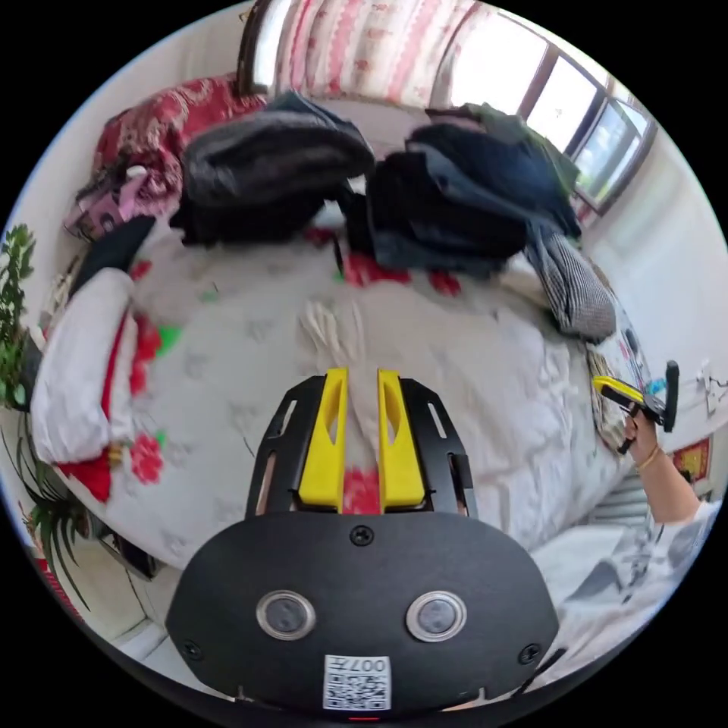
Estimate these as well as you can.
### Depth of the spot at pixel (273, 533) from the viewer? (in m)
0.044 meters

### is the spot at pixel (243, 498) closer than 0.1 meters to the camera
no

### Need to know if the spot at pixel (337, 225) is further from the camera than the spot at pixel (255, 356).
yes

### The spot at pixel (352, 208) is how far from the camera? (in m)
0.433 meters

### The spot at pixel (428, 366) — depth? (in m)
0.341 meters

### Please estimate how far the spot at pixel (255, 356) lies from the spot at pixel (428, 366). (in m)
0.277 meters

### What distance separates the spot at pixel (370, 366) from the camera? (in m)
0.329 meters

